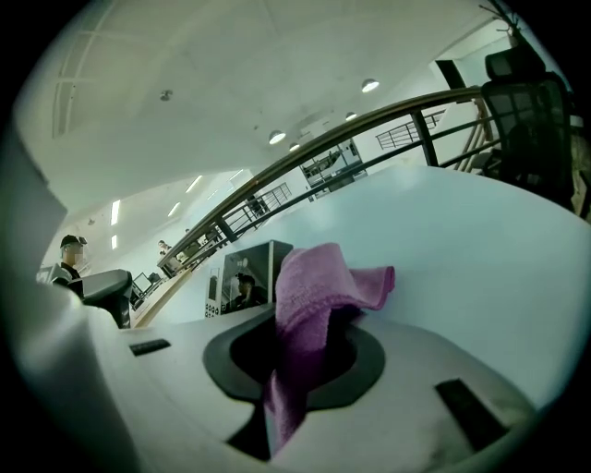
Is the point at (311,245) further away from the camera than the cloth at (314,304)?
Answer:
Yes
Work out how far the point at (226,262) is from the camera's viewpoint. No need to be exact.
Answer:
6 inches
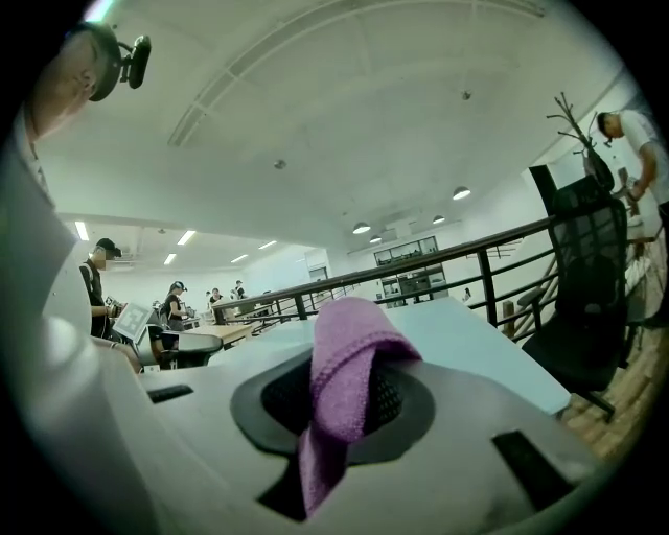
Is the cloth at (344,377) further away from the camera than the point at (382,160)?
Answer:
No
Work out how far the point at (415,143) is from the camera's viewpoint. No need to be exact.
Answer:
110 inches
